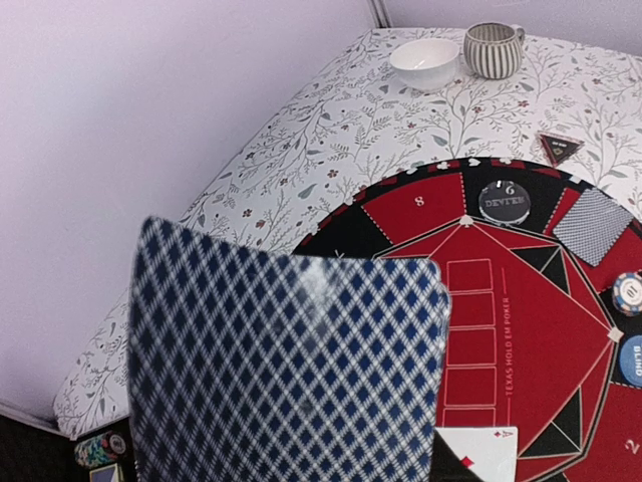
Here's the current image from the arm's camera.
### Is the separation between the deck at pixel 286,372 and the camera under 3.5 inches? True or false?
True.

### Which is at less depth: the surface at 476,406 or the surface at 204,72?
The surface at 476,406.

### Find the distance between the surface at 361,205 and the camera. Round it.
17 inches.

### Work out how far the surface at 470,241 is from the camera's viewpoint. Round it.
13 inches.

